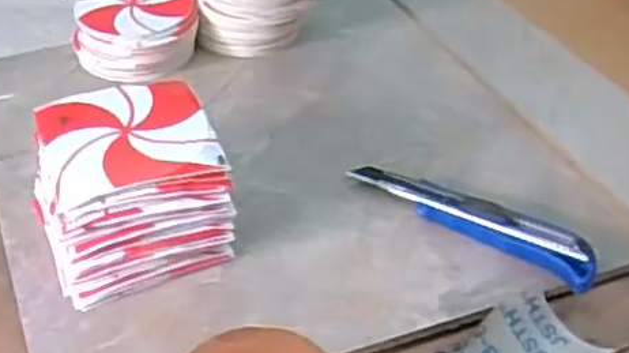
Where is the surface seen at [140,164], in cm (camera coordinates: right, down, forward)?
(-10.3, -0.7, 50.1)

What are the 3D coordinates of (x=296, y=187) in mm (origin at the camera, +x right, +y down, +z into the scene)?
(-13, 8, 613)

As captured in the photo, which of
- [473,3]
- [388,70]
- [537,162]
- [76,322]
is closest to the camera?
[76,322]

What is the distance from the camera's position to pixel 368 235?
57.6 centimetres

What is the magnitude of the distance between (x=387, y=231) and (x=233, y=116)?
173 mm

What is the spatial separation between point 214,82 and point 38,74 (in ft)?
0.497

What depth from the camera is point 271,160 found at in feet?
2.087

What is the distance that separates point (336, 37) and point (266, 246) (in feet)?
0.896

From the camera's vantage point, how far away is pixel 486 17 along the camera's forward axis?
790 mm

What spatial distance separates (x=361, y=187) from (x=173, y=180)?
0.535 ft

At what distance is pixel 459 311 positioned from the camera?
0.531 meters

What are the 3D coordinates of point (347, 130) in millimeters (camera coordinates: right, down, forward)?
(25, -35, 663)

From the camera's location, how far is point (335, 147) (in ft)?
2.127

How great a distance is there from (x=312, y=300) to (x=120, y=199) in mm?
135

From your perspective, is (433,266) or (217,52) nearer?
(433,266)

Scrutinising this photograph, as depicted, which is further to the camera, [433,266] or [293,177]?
[293,177]

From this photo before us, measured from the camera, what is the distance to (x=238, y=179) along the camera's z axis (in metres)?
0.617

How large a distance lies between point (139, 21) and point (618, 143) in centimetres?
38.3

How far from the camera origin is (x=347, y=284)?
54.3 centimetres

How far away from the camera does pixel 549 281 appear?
21.74 inches

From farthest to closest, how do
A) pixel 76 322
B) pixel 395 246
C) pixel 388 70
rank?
1. pixel 388 70
2. pixel 395 246
3. pixel 76 322

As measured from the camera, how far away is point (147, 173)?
1.630 ft

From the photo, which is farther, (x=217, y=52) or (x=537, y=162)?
(x=217, y=52)
